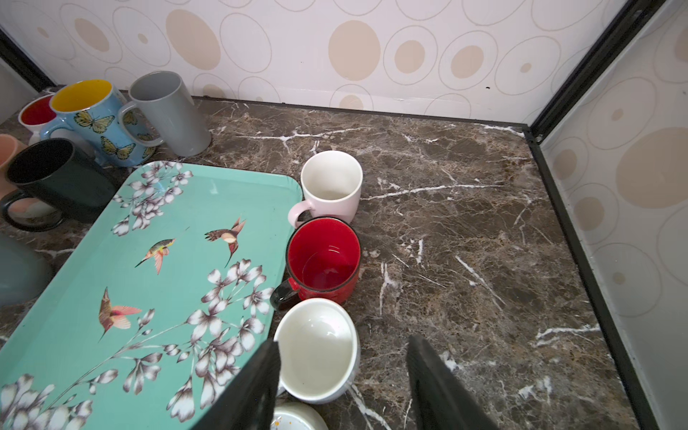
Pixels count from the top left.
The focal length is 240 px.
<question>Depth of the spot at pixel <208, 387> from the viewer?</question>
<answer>Approximately 278 millimetres.</answer>
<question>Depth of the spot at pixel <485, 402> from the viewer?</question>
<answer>Approximately 277 millimetres.</answer>
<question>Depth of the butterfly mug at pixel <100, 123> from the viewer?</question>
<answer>Approximately 375 millimetres.</answer>
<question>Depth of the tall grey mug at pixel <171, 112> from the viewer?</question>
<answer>Approximately 392 millimetres.</answer>
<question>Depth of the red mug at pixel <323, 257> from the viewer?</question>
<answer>Approximately 340 millimetres.</answer>
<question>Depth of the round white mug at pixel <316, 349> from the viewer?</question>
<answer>Approximately 236 millimetres.</answer>
